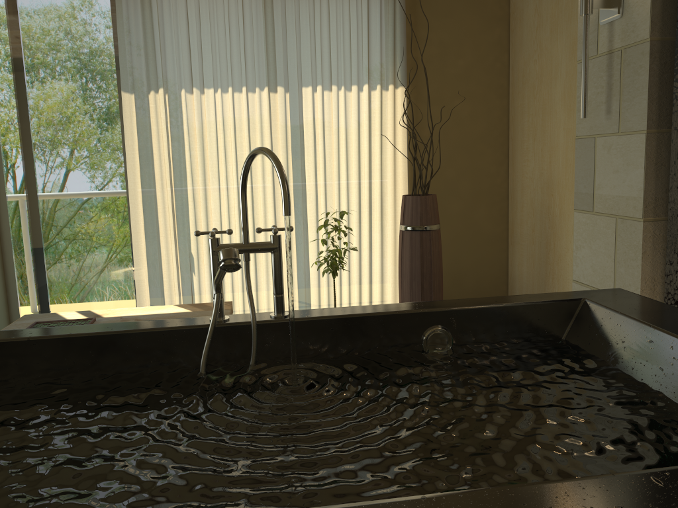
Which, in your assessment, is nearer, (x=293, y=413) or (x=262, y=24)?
(x=293, y=413)

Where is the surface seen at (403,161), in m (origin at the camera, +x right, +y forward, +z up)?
(0.42, 3.78, 0.54)

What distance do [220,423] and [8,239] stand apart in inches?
122

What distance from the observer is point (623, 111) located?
2.16 metres

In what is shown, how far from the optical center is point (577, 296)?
173 cm

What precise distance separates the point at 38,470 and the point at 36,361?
1.72 feet

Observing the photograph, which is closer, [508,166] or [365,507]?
[365,507]

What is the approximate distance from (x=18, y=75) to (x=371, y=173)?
7.37 ft

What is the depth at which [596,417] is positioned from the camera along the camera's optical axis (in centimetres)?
118

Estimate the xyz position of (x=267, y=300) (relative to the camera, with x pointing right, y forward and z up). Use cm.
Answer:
(-46, 378, -36)

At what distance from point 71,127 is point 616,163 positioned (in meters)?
3.11

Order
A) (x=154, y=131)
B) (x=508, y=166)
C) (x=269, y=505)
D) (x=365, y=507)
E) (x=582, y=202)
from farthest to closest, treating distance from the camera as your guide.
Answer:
(x=508, y=166)
(x=154, y=131)
(x=582, y=202)
(x=269, y=505)
(x=365, y=507)

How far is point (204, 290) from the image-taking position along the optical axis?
12.1ft

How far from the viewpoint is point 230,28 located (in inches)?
139

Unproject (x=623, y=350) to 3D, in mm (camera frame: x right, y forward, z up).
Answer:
(708, 1461, -262)

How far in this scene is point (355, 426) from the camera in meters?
1.18

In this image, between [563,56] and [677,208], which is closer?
[677,208]

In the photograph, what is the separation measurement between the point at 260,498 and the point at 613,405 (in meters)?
0.77

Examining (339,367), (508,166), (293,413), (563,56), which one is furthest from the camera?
(508,166)

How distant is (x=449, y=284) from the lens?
3977mm

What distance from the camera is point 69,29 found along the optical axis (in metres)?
3.59

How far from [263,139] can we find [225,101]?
0.32 metres

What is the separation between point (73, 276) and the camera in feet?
12.4
